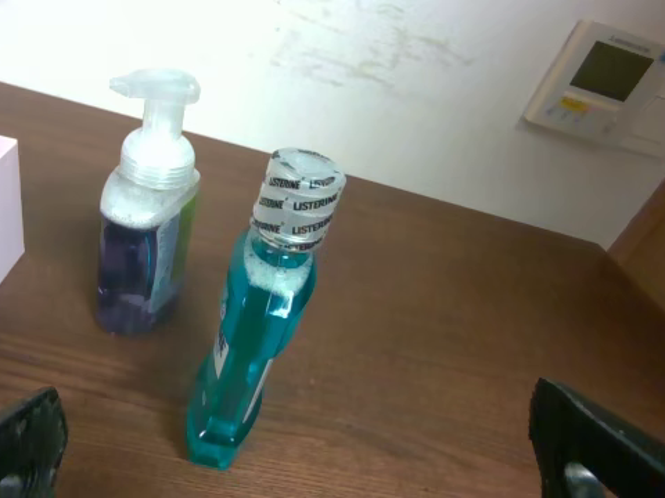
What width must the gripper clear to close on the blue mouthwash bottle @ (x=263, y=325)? In reality, the blue mouthwash bottle @ (x=263, y=325) is 3.6 centimetres wide.
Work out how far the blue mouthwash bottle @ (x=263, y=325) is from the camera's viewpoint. From the lens, the blue mouthwash bottle @ (x=263, y=325) is about 18.8 centimetres away.
